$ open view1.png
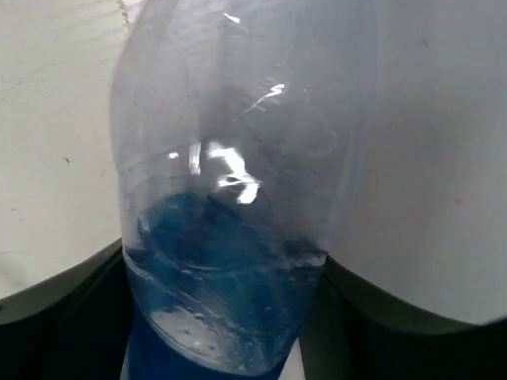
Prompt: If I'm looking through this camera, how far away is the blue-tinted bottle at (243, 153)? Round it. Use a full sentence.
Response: The blue-tinted bottle at (243, 153) appears at a camera distance of 0.13 m.

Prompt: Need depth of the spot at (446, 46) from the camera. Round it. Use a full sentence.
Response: Looking through the camera, the spot at (446, 46) is about 0.11 m away.

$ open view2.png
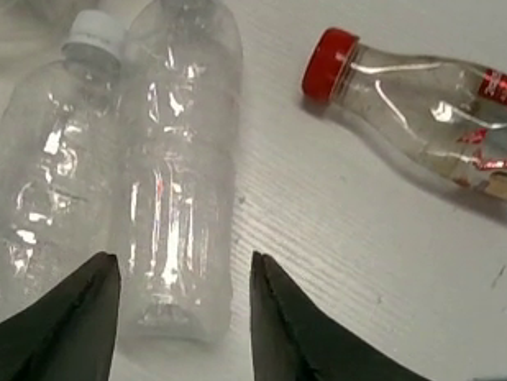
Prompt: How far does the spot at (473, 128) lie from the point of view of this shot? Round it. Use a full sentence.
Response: The distance between the camera and the spot at (473, 128) comes out to 0.33 m.

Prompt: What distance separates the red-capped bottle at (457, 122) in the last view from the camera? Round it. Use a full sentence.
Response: Relative to the camera, the red-capped bottle at (457, 122) in the last view sits at a depth of 0.33 m.

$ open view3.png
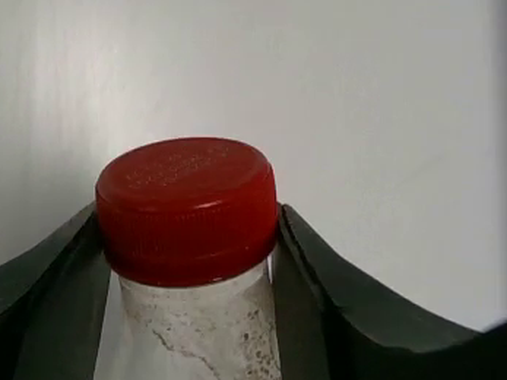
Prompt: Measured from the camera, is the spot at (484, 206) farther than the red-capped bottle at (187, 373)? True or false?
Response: True

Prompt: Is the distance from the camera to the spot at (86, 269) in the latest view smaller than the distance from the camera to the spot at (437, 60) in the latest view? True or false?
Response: True

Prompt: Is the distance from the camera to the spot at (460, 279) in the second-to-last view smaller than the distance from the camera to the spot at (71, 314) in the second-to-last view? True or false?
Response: False

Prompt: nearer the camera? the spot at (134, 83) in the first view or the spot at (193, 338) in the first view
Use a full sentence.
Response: Checking the spot at (134, 83) in the first view against the spot at (193, 338) in the first view, the one with less depth is the spot at (193, 338) in the first view.

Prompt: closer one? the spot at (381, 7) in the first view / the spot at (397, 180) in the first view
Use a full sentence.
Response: Of the two, the spot at (381, 7) in the first view and the spot at (397, 180) in the first view, the one nearest the camera is the spot at (381, 7) in the first view.

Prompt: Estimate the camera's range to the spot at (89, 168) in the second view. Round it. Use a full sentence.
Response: The camera depth at the spot at (89, 168) in the second view is 0.34 m.

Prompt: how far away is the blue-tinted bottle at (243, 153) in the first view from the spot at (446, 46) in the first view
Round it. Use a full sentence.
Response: The blue-tinted bottle at (243, 153) in the first view lies at a distance from the spot at (446, 46) in the first view of about 0.07 m.

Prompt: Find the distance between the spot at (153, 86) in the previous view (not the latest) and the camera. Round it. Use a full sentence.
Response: The spot at (153, 86) in the previous view (not the latest) has a depth from the camera of 0.32 m.

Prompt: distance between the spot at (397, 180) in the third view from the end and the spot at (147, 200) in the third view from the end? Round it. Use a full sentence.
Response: The 3D distance between the spot at (397, 180) in the third view from the end and the spot at (147, 200) in the third view from the end comes to 0.09 m.

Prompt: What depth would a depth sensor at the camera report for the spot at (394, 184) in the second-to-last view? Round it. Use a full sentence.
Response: The spot at (394, 184) in the second-to-last view sits 0.36 m from the camera.

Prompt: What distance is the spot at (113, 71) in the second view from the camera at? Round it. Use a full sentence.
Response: Looking through the camera, the spot at (113, 71) in the second view is about 0.34 m away.

